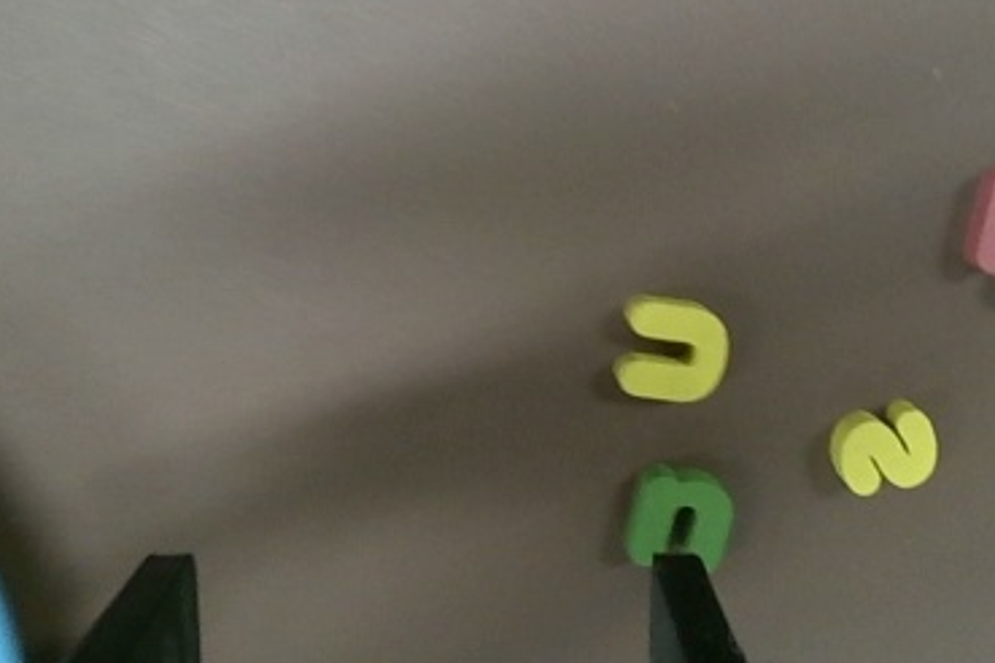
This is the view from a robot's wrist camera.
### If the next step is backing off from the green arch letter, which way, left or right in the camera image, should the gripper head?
left

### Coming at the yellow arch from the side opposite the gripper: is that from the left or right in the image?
right

